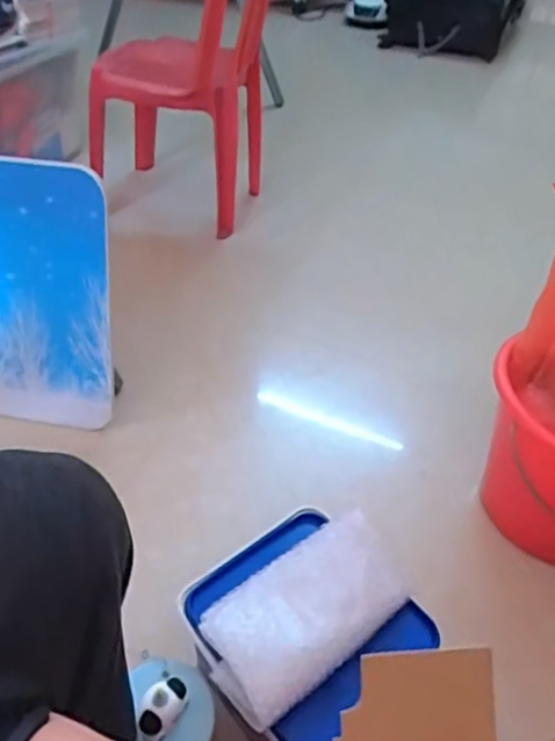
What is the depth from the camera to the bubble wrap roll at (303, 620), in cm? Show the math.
Opposite edges: (216, 684), (383, 548)
Physical span across the line of sight ~ 19.8 cm
Apparent span = sqrt((383 - 216)**2 + (684 - 548)**2) = 215 px
Focal length ~ 670 px
Depth = focal length * physical span / apparent span = 670 * 19.8 / 215 = 61.7 cm
